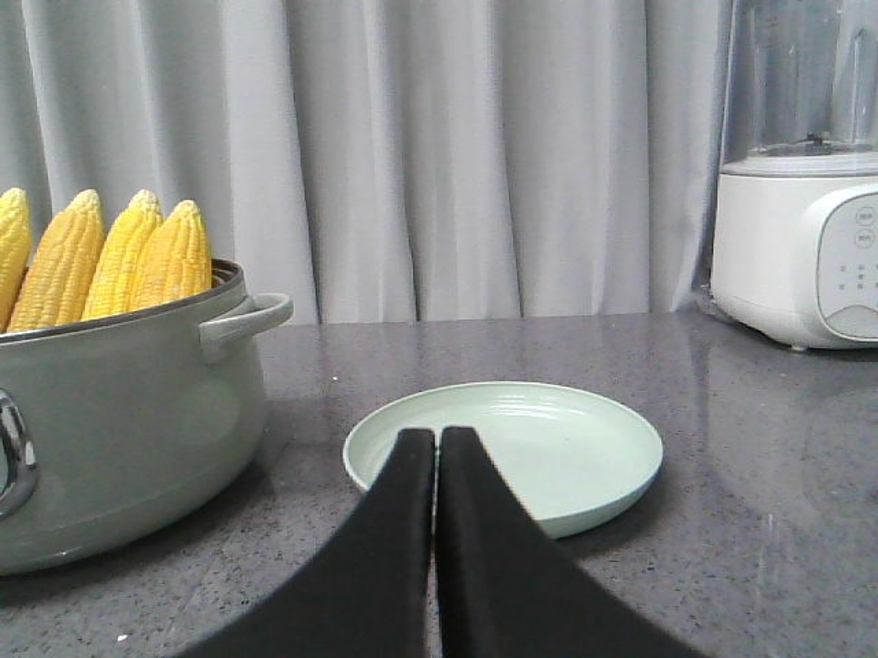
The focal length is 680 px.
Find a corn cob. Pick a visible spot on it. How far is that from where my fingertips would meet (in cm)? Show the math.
Where the fingertips would meet: at (439, 478), depth ≈ 12.0 cm
Corn cob: at (69, 250), depth ≈ 48.0 cm
Forward = object depth - fingertip depth = 48.0 - 12.0 = 36.0 cm
Right of the fingertips ≈ -25.7 cm
Down from the fingertips ≈ -7.0 cm
Distance = √(forward² + right² + down²) = √(36.0² + (-25.7)² + (-7.0)²) = 44.8 cm
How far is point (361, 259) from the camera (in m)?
0.836
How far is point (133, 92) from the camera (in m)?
0.796
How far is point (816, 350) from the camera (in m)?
0.647
